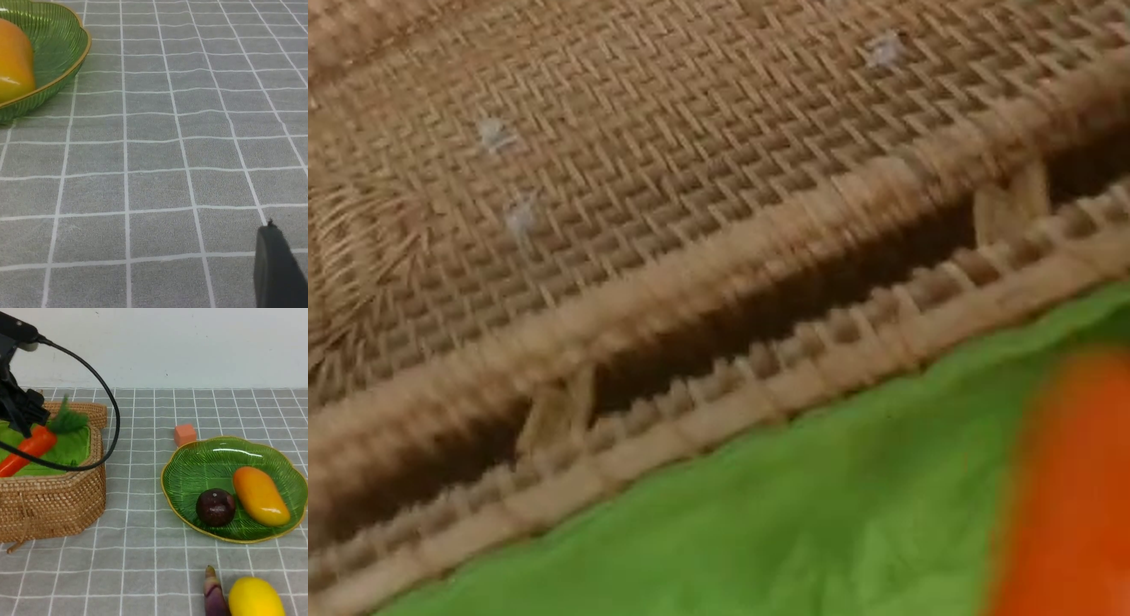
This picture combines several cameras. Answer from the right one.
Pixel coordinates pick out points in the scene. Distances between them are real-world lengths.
The distance from the spot at 368,6 to the spot at 444,86 is 0.031 meters.
The depth at the spot at 444,86 is 0.372 meters.
Seen from the camera, the spot at 368,6 lies at a depth of 0.381 meters.
In camera coordinates, the spot at 664,303 has a depth of 0.255 meters.
The spot at 337,53 is at a depth of 0.382 meters.
